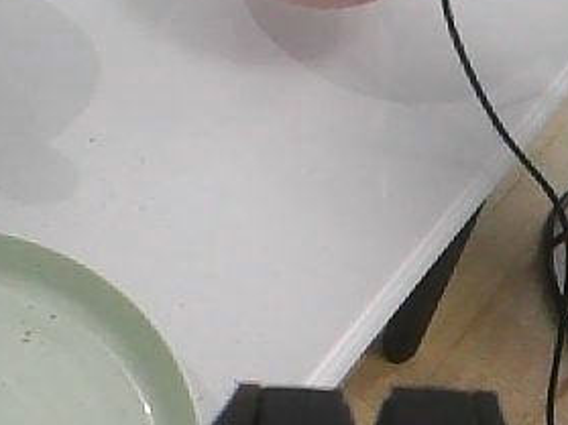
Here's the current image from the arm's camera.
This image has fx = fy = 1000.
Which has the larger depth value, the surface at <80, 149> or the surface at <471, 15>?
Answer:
surface at <471, 15>
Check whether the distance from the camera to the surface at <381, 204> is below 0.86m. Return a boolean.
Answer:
True
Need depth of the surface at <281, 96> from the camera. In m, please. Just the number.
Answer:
0.472
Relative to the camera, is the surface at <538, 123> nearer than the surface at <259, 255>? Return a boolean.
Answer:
False
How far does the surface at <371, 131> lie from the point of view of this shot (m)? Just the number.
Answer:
0.469
